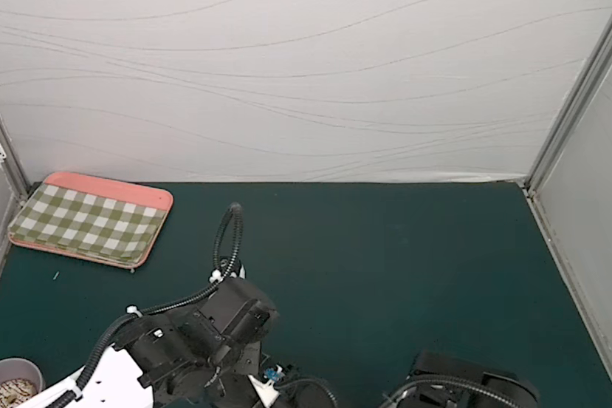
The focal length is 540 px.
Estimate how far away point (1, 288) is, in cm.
106.6
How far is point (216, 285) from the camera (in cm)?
58.4
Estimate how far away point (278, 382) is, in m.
0.80
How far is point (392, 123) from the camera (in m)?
1.16
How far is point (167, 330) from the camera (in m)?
0.55
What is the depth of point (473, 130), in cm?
117.0
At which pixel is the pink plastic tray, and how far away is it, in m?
(90, 185), 1.232 m
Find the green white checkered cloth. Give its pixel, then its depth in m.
(73, 222), 1.162 m
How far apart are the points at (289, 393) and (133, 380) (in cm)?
36.4
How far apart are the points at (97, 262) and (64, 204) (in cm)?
18.5
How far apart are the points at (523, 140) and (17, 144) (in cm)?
111.5
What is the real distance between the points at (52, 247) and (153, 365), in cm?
69.5
